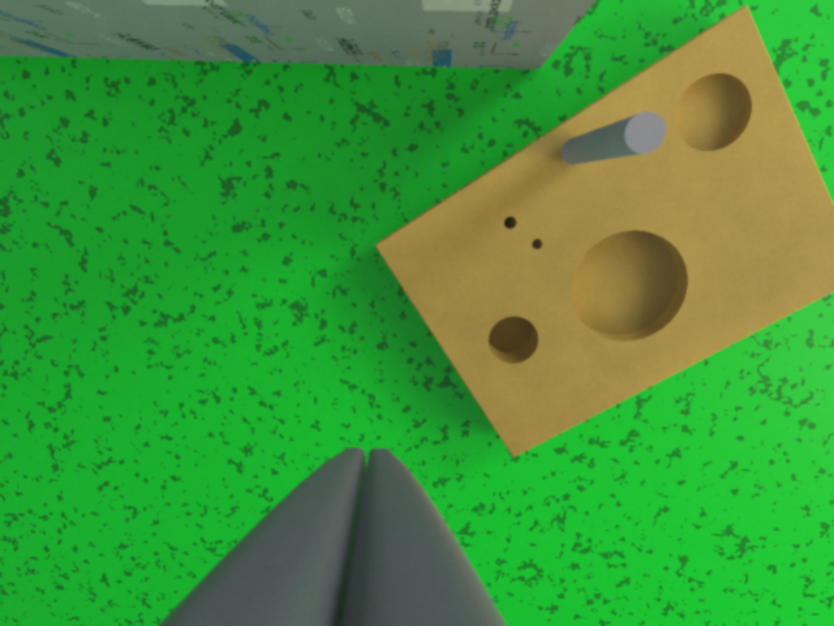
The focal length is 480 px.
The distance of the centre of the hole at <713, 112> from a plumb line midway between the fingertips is 5.7 inches.
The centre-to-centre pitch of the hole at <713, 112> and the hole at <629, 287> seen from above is 2.8 inches.
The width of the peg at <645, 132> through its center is 0.4 inches.
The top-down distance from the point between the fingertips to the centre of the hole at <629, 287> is 3.7 inches.
